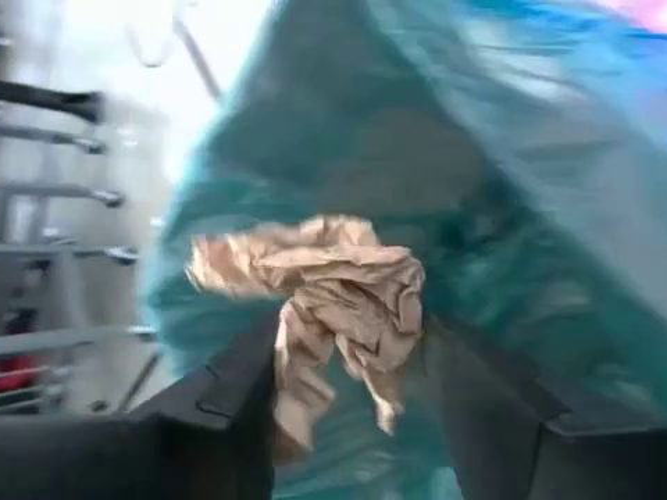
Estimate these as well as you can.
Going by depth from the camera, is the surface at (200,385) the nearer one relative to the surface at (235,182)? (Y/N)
Y.

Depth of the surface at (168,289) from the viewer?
Estimated at 23.4 centimeters.

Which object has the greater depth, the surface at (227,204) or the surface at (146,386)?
The surface at (146,386) is farther.

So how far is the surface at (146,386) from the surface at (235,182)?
Somewhere around 261.0 centimeters.

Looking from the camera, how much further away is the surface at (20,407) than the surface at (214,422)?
280.1 centimeters.

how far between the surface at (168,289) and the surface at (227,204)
5.7 centimeters or so.

